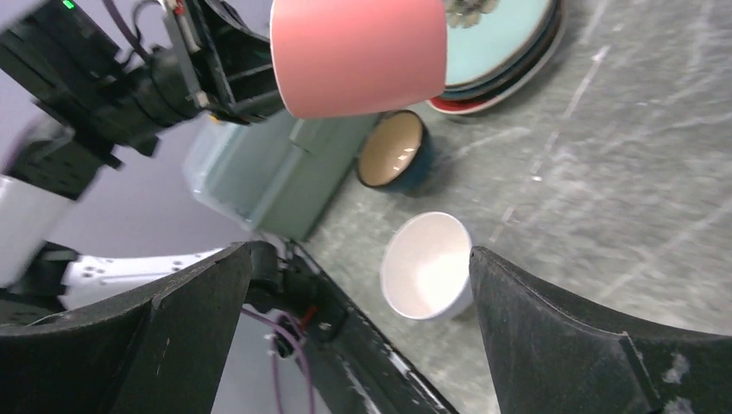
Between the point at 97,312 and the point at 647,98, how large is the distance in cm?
46.0

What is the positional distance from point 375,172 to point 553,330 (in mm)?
485

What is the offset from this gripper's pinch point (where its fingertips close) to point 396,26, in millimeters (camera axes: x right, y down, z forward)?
(19, -122, 65)

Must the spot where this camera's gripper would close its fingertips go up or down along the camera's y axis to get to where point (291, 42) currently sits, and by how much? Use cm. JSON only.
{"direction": "up", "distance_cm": 11.2}

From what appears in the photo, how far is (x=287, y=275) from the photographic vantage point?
0.561m

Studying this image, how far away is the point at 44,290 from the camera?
0.432 m

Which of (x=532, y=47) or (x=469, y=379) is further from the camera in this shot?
(x=532, y=47)

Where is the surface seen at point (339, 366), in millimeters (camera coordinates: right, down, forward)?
(-45, 218, 504)

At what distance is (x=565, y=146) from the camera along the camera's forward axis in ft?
1.349

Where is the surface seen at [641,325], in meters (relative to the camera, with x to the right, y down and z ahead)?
(0.052, 0.023, 0.072)

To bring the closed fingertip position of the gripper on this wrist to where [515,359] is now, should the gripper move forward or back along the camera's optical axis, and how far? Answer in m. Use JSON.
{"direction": "back", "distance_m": 0.050}

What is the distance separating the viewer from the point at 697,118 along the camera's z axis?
332 millimetres

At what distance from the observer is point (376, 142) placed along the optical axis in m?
0.570

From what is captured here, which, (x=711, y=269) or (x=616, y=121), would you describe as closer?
(x=711, y=269)

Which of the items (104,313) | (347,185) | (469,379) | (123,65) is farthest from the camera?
(347,185)

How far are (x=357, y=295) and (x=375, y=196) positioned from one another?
0.161 metres

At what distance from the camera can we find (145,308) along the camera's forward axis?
8.3cm

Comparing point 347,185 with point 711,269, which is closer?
point 711,269

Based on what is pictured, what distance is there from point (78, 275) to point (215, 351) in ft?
1.510

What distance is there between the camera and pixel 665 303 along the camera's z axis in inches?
11.59

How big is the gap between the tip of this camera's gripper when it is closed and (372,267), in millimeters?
404

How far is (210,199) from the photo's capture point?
58.1 cm

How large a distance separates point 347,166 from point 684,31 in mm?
487

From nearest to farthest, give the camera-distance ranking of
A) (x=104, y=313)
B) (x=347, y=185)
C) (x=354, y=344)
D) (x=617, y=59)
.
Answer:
1. (x=104, y=313)
2. (x=617, y=59)
3. (x=354, y=344)
4. (x=347, y=185)

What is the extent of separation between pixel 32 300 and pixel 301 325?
1.085 feet

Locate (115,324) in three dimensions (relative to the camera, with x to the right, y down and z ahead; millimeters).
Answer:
(-51, 23, 73)

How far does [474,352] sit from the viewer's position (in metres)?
0.388
